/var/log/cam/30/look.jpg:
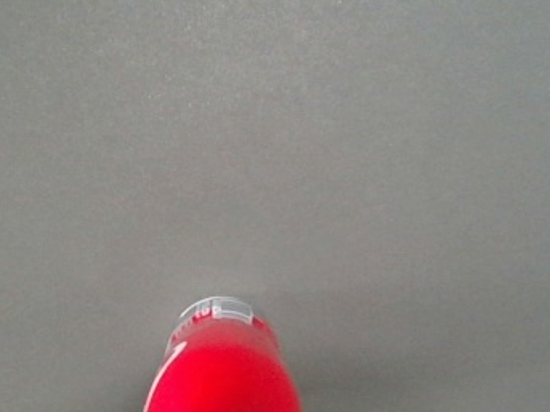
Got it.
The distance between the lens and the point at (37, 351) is 0.29 m.
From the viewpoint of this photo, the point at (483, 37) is 0.31 m away.
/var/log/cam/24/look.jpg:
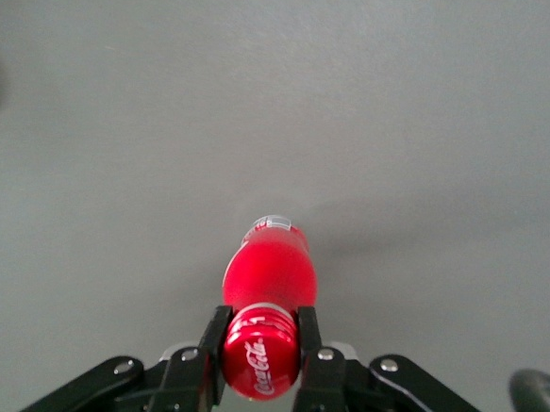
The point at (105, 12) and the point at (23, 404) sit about 0.39 m from each other.
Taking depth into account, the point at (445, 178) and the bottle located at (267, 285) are 0.24 m apart.
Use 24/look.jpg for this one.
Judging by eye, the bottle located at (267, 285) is 0.16 m from the camera.
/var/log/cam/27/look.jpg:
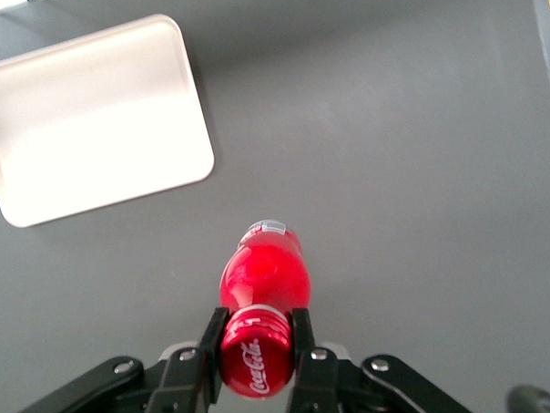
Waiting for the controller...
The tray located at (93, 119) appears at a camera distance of 0.58 m.
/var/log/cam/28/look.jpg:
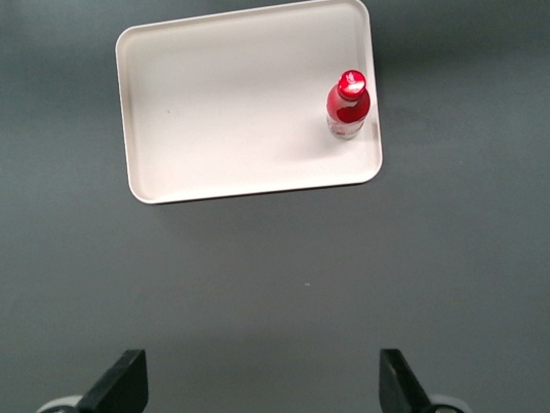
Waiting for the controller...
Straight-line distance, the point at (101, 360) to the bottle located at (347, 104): 0.53 m.
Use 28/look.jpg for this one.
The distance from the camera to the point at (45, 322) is 0.63 m.
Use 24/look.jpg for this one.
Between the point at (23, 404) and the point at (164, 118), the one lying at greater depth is the point at (23, 404).
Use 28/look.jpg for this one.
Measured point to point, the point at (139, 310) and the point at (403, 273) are 0.40 m apart.
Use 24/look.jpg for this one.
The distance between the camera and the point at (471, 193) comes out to 0.33 m.
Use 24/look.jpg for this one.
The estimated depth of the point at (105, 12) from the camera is 0.31 m.
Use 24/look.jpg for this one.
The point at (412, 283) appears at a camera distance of 0.34 m.
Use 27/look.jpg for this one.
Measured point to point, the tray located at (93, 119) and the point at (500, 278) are 0.71 m apart.
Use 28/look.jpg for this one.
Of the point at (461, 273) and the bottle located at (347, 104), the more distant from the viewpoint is the point at (461, 273).
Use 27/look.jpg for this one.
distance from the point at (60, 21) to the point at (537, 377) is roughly 0.97 m
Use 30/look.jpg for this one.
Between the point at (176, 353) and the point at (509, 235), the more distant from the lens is the point at (509, 235).
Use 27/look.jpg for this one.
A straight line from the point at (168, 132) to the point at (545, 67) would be 0.60 m long.
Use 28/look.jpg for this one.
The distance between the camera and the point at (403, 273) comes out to 0.56 m.
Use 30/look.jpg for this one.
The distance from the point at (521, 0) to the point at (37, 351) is 0.29 m.
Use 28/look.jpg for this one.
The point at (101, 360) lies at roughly 0.62 m from the camera.
